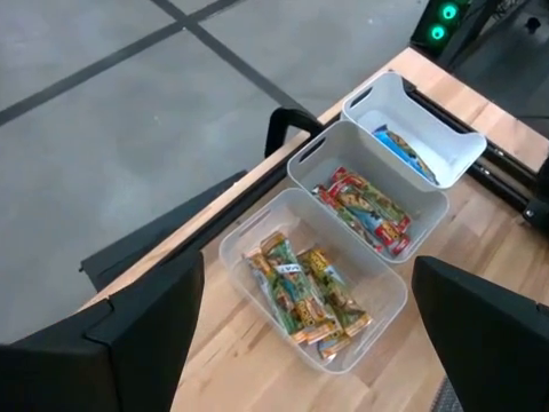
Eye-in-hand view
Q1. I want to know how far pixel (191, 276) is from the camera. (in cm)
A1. I'd estimate 9.3 centimetres.

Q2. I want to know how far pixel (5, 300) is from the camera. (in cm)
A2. I'd estimate 127.0 centimetres.

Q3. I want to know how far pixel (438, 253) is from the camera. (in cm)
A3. I'd estimate 55.0 centimetres.

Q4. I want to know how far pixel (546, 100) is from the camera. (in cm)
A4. I'd estimate 168.7 centimetres.

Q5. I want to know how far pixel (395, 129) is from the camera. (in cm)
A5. I'd estimate 62.6 centimetres.

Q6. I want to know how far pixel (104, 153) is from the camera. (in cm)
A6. I'd estimate 157.5 centimetres.

